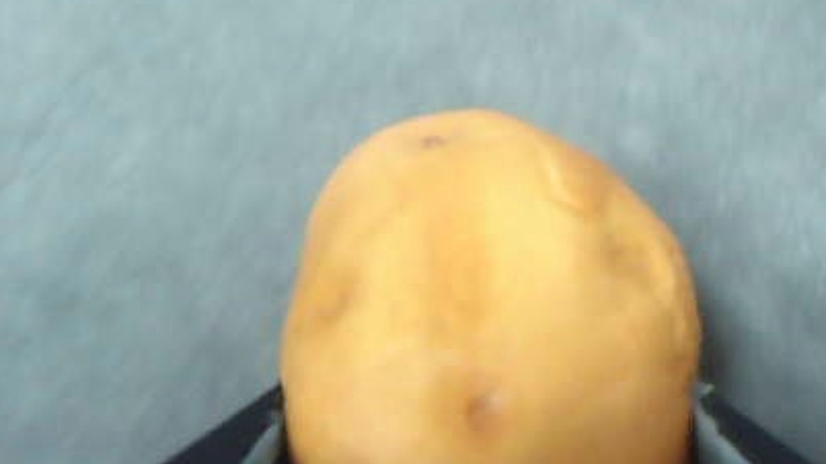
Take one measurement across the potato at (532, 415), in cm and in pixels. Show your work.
True size ≈ 5.0 cm
Opposite edges: (286, 415), (691, 415)
Size in pixels = 691 - 286 = 405 px
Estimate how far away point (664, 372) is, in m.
0.112
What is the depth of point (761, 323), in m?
0.171
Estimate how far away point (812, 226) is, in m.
0.182
